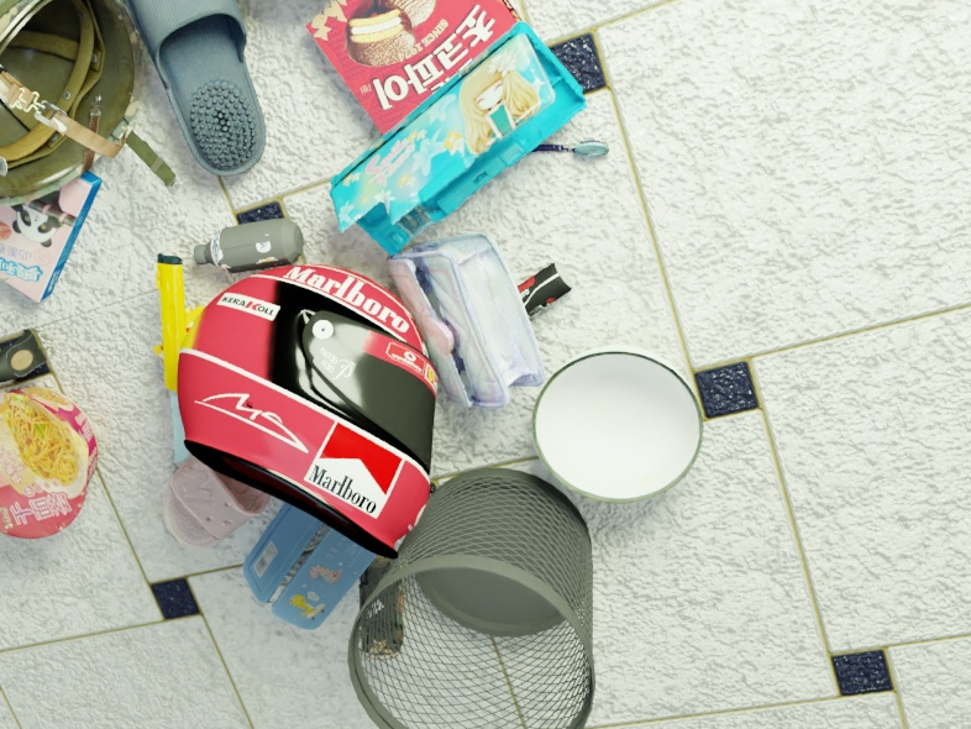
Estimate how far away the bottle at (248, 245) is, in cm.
112.5
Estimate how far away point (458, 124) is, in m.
0.926
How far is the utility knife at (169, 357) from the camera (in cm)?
116.3
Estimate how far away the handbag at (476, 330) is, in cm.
106.2
